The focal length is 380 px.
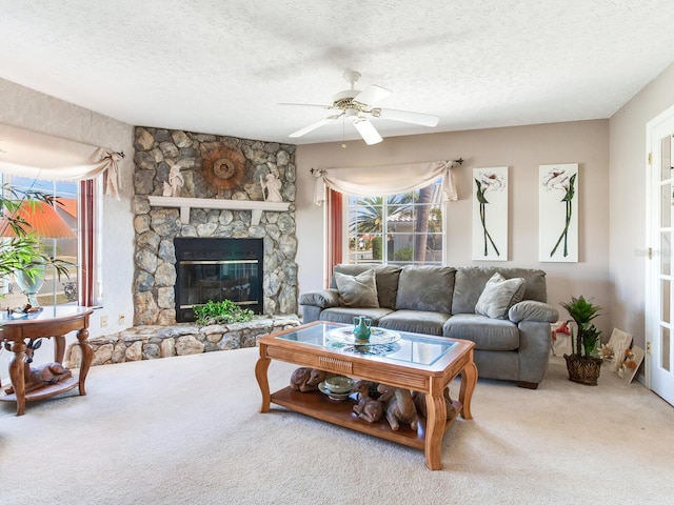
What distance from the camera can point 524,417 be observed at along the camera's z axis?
8.11ft

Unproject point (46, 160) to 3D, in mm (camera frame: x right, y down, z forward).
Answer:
(-2476, -786, 3219)

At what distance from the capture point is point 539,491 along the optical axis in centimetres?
172

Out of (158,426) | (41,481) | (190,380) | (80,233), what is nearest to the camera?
(41,481)

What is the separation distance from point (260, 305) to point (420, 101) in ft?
9.70

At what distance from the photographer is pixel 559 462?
77.0 inches

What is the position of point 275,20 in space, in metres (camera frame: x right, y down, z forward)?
(-0.35, -1.30, 2.12)

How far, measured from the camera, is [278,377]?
3221 millimetres

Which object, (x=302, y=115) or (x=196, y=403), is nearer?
(x=196, y=403)

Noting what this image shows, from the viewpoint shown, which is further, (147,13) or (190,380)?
(190,380)

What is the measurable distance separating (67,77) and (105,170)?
1059 mm

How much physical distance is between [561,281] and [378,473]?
10.1ft

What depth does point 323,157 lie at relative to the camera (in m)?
4.75

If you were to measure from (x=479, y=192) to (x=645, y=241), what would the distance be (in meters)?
1.54

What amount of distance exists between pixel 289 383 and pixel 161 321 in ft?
6.51

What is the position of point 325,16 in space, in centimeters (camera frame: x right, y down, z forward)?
(-6, -130, 207)

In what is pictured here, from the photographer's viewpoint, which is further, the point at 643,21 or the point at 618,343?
the point at 618,343

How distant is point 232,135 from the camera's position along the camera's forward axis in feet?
14.6

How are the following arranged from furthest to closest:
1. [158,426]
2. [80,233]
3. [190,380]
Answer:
[80,233] > [190,380] > [158,426]

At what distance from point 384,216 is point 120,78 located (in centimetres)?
297

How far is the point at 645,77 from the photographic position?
9.30 ft

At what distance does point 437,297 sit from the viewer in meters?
3.77

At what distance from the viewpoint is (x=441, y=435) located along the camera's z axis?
1.88m
